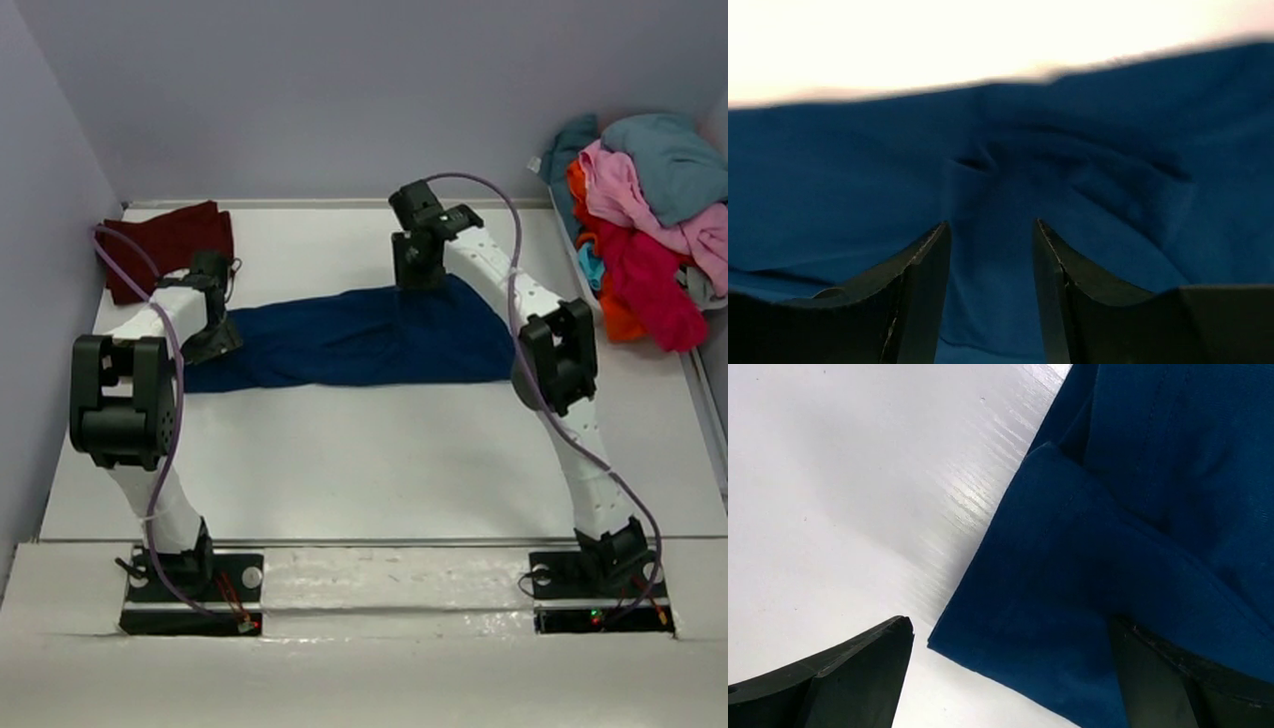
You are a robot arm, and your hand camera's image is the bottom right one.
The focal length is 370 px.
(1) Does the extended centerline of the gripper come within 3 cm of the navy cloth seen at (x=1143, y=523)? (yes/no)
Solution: no
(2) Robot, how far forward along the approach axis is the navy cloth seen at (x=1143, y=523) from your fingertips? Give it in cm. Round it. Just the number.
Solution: 2
